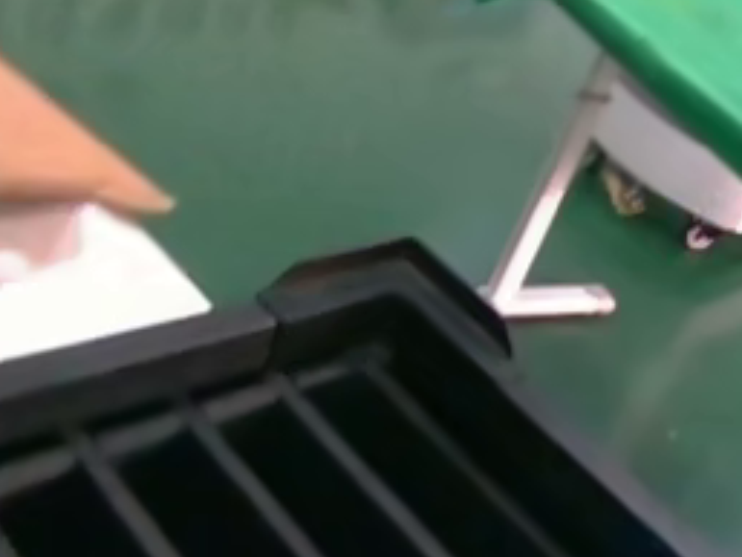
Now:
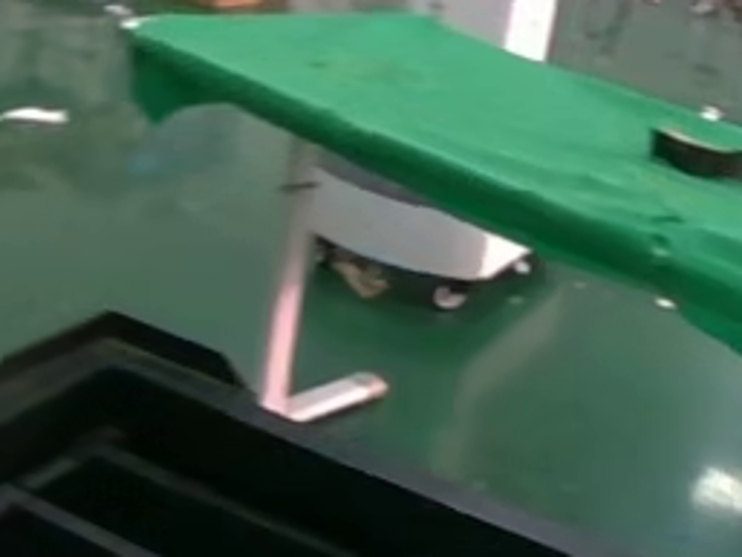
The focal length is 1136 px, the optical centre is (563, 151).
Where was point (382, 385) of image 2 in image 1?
[611, 302]
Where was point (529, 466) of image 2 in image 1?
[727, 429]
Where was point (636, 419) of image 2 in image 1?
out of view
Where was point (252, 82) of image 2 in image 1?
out of view
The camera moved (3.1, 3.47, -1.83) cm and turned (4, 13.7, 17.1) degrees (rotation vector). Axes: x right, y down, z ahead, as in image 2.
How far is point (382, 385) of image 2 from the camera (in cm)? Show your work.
Same point in image 1: (611, 302)
Lens distortion: small
Without the rotation = (611, 302) rotated by (-4, -13.7, -17.1) degrees = (395, 405)
Parallax in y = 405 − 385 = 20 px
Pixels from centre = 405 − 151 = 254 px
Depth = (focal length × move down − pixels from centre × move ahead) / parallax = (1136 × 3.47 − 254 × (-1.83)) / 20 = (3941.92 − (-464.82)) / 20 = 4406.74 / 20 = 220.3 cm
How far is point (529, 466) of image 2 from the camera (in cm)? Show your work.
Same point in image 1: (727, 429)
Lens distortion: small
Without the rotation = (727, 429) rotated by (-4, -13.7, -17.1) degrees = (545, 488)
Parallax in y = 488 − 466 = 22 px
Pixels from centre = 488 − 151 = 337 px
Depth = (focal length × move down − pixels from centre × move ahead) / parallax = (1136 × 3.47 − 337 × (-1.83)) / 22 = (3941.92 − (-616.71)) / 22 = 4558.63 / 22 = 207.2 cm
